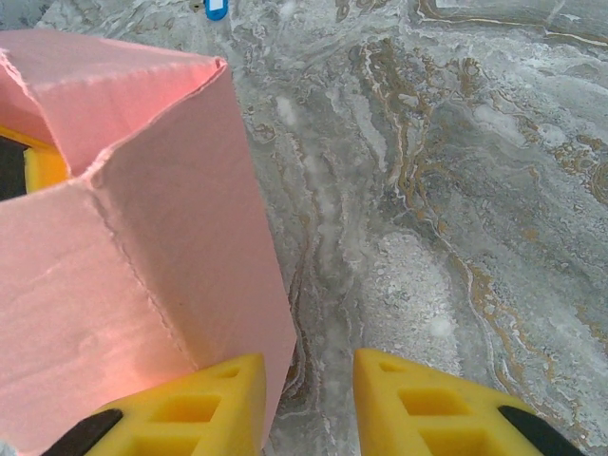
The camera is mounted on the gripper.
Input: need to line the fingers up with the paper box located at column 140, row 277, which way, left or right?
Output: left
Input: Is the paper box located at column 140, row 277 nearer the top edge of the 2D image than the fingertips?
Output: yes
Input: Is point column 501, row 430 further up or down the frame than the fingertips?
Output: down
